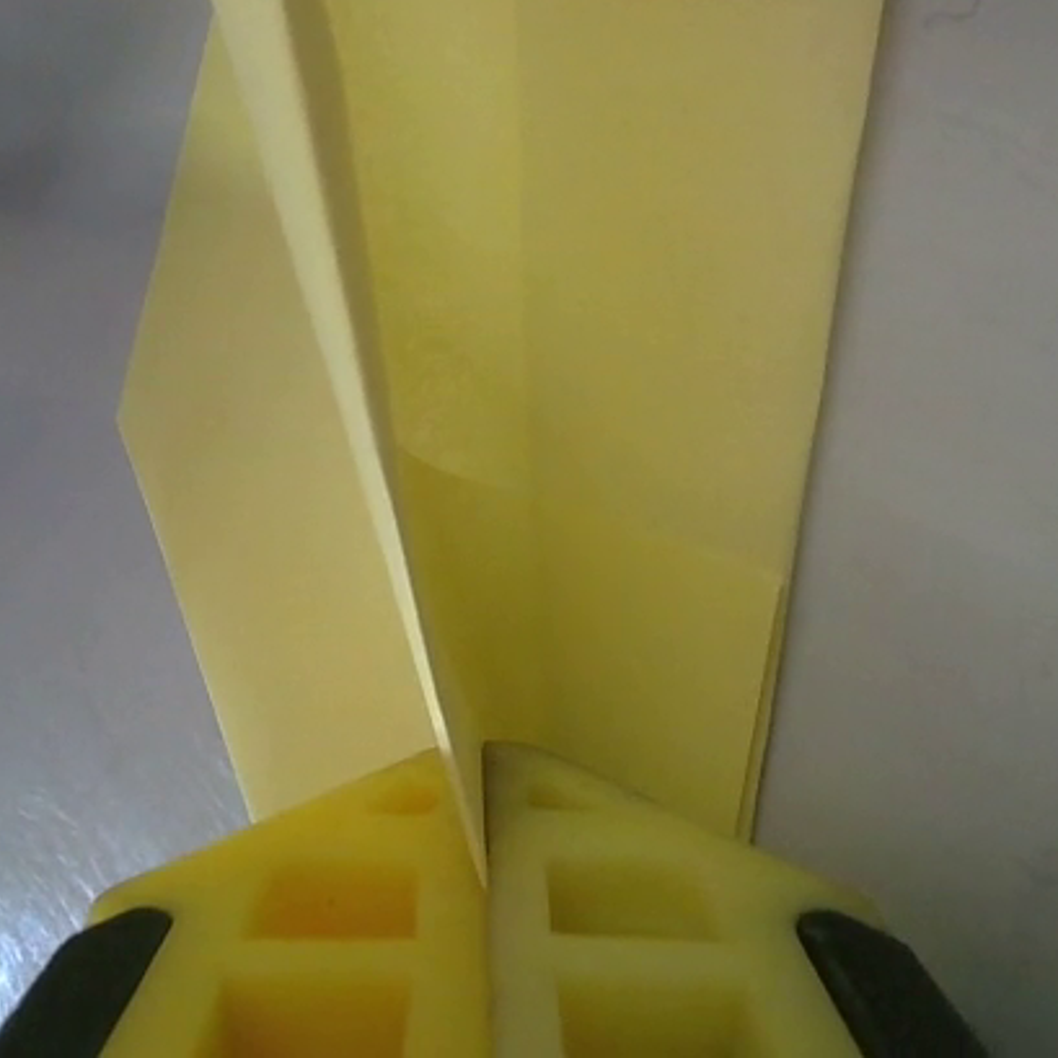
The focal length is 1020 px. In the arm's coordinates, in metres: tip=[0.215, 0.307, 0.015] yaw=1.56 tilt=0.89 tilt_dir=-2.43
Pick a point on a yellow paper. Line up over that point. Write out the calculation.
Yellow paper: at (554, 55)
Spot straight below the gripper: (523, 791)
Error right in the image ≈ 0.005 m
Error up in the image ≈ 0.074 m
Image right, in the arm's axes = (cos(yaw), sin(yaw)) = (cos(1.56), sin(1.56)) = (0.011, 1.000)
Image up, in the arm's axes = (-sin(yaw), cos(yaw)) = (-1.000, 0.011)
Move = error right × image right + error up × image up = 0.005 × (0.011, 1.000) + 0.074 × (-1.000, 0.011) = (-0.074, 0.006) m
Target = tip + move = (0.215, 0.307) + (-0.074, 0.006) = (0.141, 0.313) m
Length of the move = √((-0.074)² + 0.006²) = 0.074 m
Lined up before the move (within 0.02 m)? 0.074 ≥ 0.02, so no
